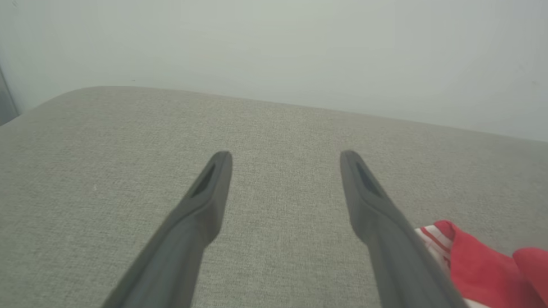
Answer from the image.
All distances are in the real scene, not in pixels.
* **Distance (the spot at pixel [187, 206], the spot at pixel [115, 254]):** 18.0 centimeters
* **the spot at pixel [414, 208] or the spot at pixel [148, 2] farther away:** The spot at pixel [148, 2]
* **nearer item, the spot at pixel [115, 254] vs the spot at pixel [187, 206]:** The spot at pixel [187, 206]
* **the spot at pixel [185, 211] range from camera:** 7.9 centimeters
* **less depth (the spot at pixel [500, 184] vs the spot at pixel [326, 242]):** The spot at pixel [326, 242]
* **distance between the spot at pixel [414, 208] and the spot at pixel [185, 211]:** 26.1 centimeters
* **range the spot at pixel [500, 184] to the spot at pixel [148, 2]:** 69.6 centimeters
